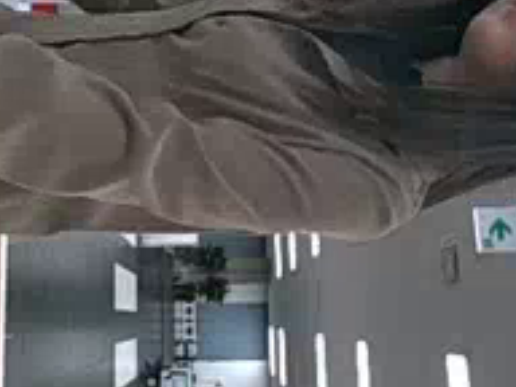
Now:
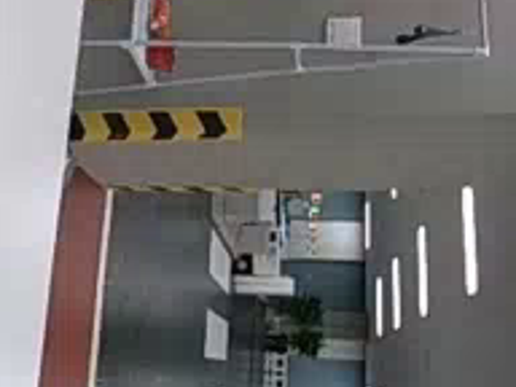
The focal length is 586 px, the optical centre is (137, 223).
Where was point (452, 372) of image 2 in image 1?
[340, 304]
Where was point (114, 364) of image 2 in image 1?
[23, 320]
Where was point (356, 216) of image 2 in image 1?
hidden
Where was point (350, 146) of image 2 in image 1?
hidden
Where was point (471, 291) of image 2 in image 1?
hidden
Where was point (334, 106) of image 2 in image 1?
hidden
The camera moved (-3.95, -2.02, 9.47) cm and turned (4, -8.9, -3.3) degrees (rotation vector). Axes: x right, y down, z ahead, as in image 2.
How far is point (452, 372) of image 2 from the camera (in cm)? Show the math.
Same point in image 1: (340, 304)
Lens distortion: small
Without the rotation = (340, 304) rotated by (-4, 8.9, 3.3) degrees = (445, 369)
Disparity in x = 445 - 452 = -7 px, too small to triangulate
Depth ≈ 662.1 cm
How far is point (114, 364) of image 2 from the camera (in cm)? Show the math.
Same point in image 1: (23, 320)
Lens distortion: small
Without the rotation = (23, 320) rotated by (-4, 8.9, 3.3) degrees = (108, 356)
Disparity in y = 356 - 364 = -8 px, too small to triangulate
Depth ≈ 346.1 cm
